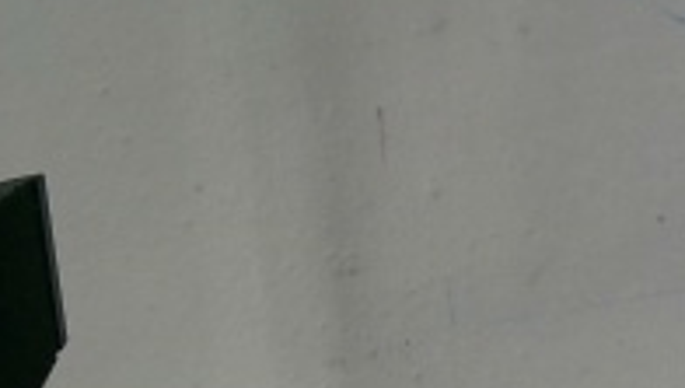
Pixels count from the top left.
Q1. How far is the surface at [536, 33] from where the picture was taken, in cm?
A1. 19.5 cm or so.

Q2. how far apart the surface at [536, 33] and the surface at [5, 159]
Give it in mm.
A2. Roughly 142 mm.

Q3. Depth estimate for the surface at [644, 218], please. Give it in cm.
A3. Maybe 21.1 cm.

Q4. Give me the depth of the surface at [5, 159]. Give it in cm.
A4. It's about 19.7 cm away.

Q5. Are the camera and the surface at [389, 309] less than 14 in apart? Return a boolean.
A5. True

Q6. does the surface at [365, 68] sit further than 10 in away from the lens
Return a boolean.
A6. False

